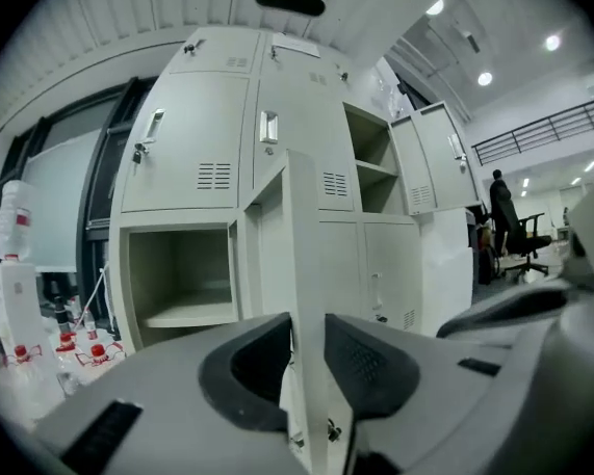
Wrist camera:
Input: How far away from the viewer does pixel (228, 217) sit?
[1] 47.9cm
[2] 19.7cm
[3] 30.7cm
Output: [3] 30.7cm
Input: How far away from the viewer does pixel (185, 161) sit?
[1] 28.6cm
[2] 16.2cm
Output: [1] 28.6cm
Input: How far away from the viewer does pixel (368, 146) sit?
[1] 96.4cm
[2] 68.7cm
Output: [2] 68.7cm
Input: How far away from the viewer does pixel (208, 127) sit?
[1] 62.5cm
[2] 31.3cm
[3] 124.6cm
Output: [2] 31.3cm
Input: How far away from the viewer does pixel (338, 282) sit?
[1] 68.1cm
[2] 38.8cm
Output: [2] 38.8cm
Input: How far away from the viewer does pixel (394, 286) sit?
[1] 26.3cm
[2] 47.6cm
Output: [2] 47.6cm
